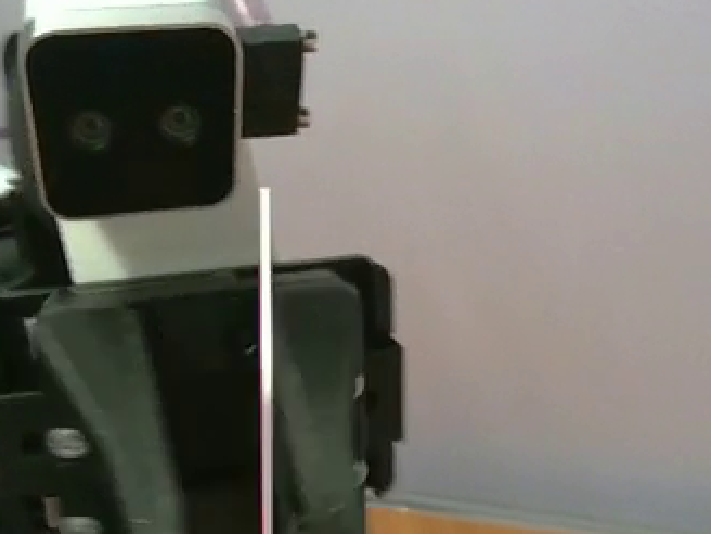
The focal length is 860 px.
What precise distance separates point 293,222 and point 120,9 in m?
0.537

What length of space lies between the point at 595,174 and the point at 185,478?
56.1 centimetres

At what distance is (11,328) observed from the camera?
0.196m

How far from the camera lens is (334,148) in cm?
67.6

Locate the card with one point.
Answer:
(265, 391)

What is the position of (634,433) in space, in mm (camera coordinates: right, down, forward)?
(259, 157, 817)

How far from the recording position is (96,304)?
18.0 cm

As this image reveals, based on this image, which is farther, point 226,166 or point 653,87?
point 653,87

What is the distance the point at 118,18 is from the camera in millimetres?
165

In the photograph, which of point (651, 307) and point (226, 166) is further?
point (651, 307)

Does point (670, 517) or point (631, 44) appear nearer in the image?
point (631, 44)

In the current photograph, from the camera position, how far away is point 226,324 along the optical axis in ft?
0.628

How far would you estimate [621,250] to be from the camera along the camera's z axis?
2.396ft

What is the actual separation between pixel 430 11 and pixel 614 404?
39.5 cm

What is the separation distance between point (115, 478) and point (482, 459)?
2.356ft

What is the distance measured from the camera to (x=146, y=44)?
0.168m

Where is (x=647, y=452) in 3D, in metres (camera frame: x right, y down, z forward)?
(0.275, 0.178, 0.829)

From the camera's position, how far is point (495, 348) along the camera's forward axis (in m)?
0.768
